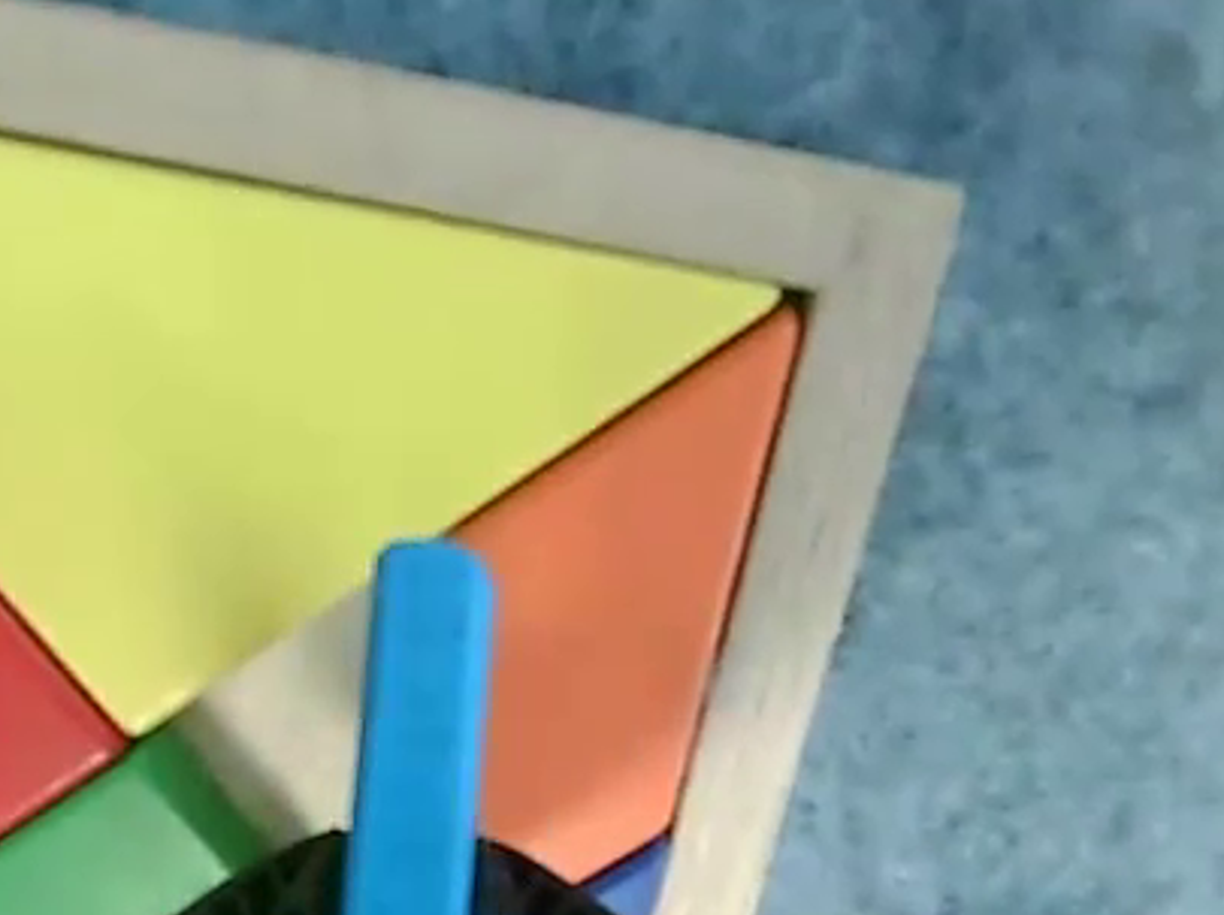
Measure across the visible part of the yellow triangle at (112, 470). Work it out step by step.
Physical size ≈ 4.4 cm
Opposite edges: (73, 677), (171, 167)
Size in pixels = √((171 − 73)² + (677 − 167)²) = 519 px
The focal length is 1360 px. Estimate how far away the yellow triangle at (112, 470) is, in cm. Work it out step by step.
Depth = focal length × physical size / size in pixels = 1360 × 4.4 / 519 = 11.5 cm
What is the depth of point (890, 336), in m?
0.114
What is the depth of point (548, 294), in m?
0.111
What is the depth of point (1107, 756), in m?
0.138
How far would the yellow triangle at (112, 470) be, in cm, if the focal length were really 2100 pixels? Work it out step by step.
Depth = focal length × physical size / size in pixels = 2100 × 4.4 / 519 = 17.8 cm
